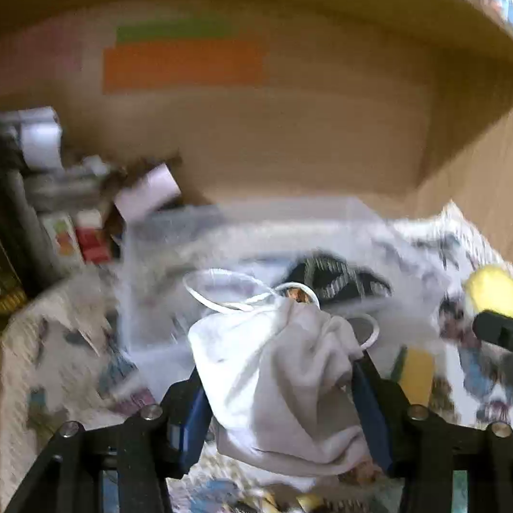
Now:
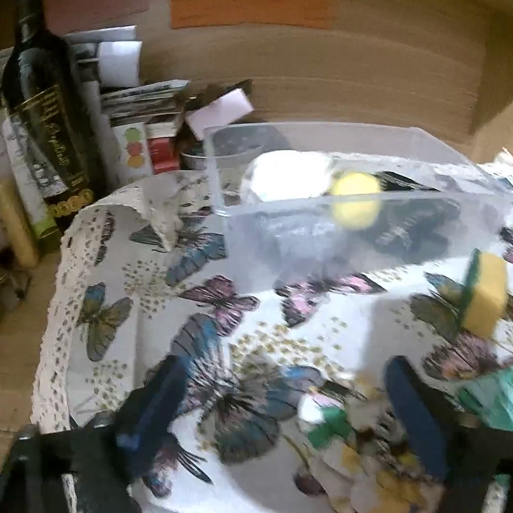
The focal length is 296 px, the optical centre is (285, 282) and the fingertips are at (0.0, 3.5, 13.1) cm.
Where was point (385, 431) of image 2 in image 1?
out of view
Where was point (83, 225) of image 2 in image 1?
[19, 325]
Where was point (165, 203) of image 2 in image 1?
[90, 306]
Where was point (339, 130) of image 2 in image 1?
[269, 206]
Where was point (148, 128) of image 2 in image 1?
[74, 217]
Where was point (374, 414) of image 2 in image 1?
out of view
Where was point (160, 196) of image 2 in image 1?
[85, 300]
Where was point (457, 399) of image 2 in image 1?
[367, 507]
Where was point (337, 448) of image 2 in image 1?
out of view
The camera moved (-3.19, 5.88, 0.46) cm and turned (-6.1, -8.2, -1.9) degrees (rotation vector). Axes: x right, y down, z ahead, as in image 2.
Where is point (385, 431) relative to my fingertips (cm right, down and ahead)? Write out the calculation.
In image 1: out of view, so can't triangulate
Depth by eye ≈ 11.9 cm
Right of the camera ≈ 4.6 cm
Down from the camera ≈ 6.9 cm
From the fingertips = (right, down, depth) − fingertips = (4.6, 6.9, 11.9) − (0.0, 3.5, 13.1) = (4.6, 3.4, -1.2) cm
Is that point where the fingertips would close? no
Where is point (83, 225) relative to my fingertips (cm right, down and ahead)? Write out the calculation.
In image 1: (19, 325)
Lens distortion: too large to triangulate
Depth by eye ≈ 20.2 cm
Right of the camera ≈ -16.9 cm
Down from the camera ≈ -4.8 cm
From the fingertips = (right, down, depth) − fingertips = (-16.9, -4.8, 20.2) − (0.0, 3.5, 13.1) = (-16.9, -8.3, 7.1) cm
Is that point where the fingertips would close? no
